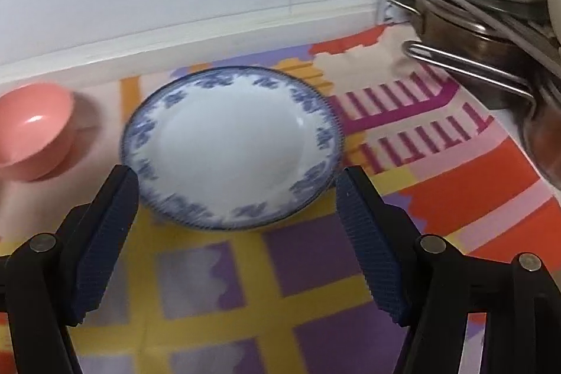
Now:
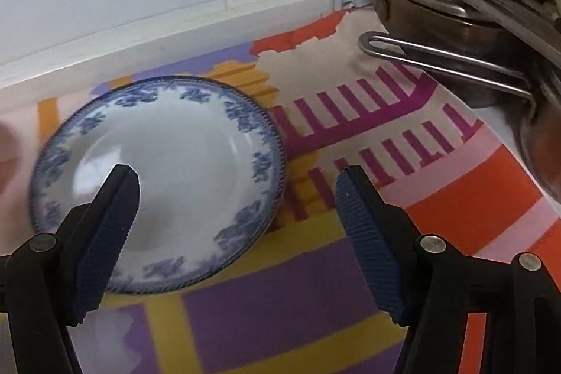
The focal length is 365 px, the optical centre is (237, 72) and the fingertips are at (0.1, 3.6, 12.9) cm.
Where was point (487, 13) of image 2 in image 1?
[501, 31]
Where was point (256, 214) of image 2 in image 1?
[323, 171]
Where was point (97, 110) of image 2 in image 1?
[179, 88]
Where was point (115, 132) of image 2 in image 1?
[195, 107]
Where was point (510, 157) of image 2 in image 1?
[514, 147]
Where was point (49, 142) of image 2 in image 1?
[135, 112]
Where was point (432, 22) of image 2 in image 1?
[458, 36]
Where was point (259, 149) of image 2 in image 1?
[322, 126]
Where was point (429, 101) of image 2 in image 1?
[452, 100]
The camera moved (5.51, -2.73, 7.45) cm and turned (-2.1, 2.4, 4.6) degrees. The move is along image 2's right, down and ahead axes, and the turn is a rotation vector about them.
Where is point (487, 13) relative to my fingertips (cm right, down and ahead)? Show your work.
Match in image 1: (501, 31)
Lens distortion: too large to triangulate
Estimated depth ≈ 21.5 cm
Right of the camera ≈ 18.0 cm
Down from the camera ≈ -4.2 cm
Offset = (right, down, depth) - fingertips = (18.0, -4.2, 21.5) - (0.1, 3.6, 12.9) = (17.9, -7.8, 8.6) cm
Between the fingers? no
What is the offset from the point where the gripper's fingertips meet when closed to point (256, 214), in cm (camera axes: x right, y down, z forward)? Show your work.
Match in image 1: (323, 171)
Lens distortion: small
Corrected for the turn = (323, 171) rotated by (2.1, -2.4, -4.6) degrees = (313, 149)
Disparity in y = 149 - 214 = -65 px
Pixels from centre = 149 - 72 = 77 px
Depth = (focal length · move down - pixels from centre · move ahead) / disparity = (365 · (-2.73) - 77 · 7.45) / (-65) = (-996.45 - 573.65) / (-65) = -1570.1 / (-65) = 24.2 cm
Right of the camera ≈ 1.4 cm
Down from the camera ≈ 10.0 cm
Offset = (right, down, depth) - fingertips = (1.4, 10.0, 24.2) - (0.1, 3.6, 12.9) = (1.3, 6.4, 11.3) cm
Between the fingers? no
